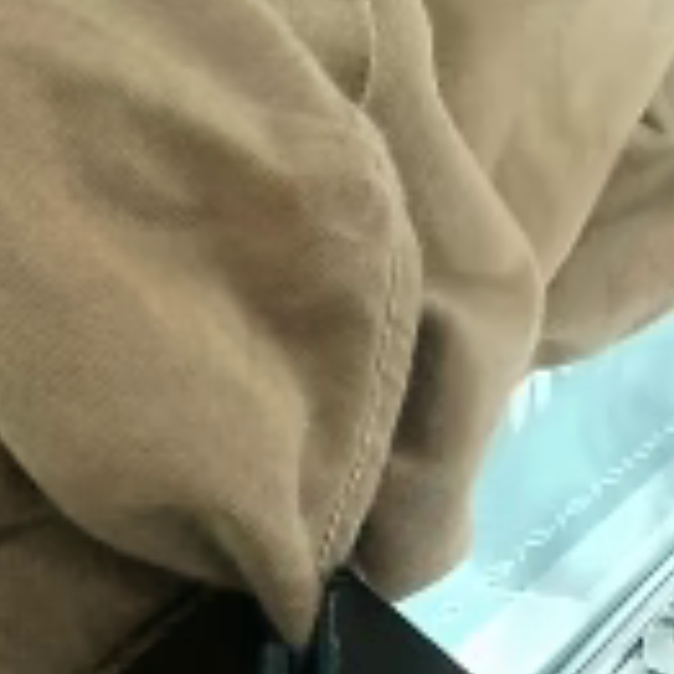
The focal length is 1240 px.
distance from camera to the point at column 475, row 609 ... 0.43 meters
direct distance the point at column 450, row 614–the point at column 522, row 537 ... 0.05 meters
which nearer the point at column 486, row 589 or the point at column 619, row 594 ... the point at column 486, row 589
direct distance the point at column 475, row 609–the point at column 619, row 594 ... 0.15 meters
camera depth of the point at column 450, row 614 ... 0.41 meters
